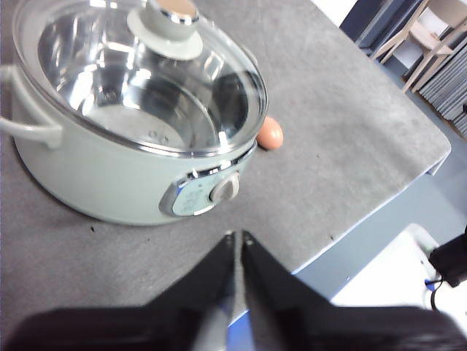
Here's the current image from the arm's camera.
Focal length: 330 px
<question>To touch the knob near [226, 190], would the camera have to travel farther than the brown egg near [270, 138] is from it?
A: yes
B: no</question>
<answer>B</answer>
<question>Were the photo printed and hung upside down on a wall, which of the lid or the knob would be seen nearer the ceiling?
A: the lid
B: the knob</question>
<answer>B</answer>
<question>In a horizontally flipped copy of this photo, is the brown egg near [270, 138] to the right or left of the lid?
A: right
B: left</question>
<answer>B</answer>
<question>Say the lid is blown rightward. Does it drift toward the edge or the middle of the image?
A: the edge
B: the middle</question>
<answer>B</answer>
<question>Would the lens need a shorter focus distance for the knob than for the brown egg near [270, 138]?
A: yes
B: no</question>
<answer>A</answer>
